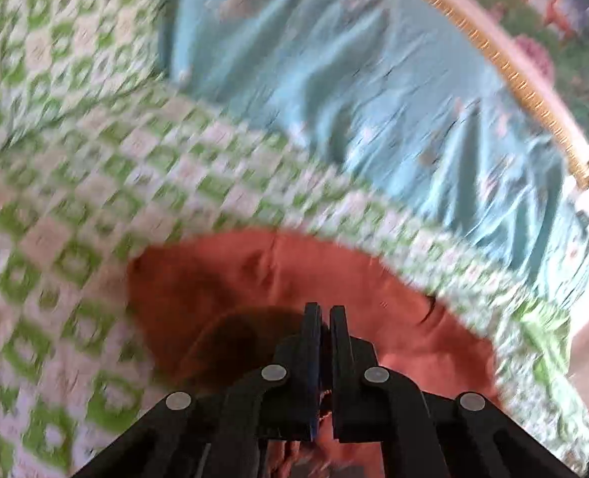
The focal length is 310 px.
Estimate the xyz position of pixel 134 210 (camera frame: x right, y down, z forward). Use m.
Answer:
(-0.184, -0.031, 0.321)

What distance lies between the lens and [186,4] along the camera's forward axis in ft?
1.19

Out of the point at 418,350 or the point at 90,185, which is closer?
the point at 90,185

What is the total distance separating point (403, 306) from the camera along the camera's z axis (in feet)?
1.55

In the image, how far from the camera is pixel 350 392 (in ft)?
0.24

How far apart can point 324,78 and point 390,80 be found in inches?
4.30

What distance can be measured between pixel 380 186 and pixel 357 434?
1.794 feet

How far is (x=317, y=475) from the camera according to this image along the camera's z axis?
21.6cm

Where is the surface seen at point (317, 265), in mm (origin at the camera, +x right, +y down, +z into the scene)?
(30, 36, 413)

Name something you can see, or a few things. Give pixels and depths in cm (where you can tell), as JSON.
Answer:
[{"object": "orange sweater", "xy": [251, 277], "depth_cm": 32.6}, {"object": "green checked sheet", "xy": [30, 177]}]

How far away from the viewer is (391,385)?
7.0 cm

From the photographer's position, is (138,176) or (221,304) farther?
(138,176)

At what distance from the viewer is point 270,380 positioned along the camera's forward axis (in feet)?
0.25

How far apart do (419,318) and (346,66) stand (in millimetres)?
436

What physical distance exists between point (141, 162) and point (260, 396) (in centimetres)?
37.8

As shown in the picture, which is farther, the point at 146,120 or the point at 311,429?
the point at 146,120

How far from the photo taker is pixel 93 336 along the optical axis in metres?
0.21

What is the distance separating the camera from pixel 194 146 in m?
0.42
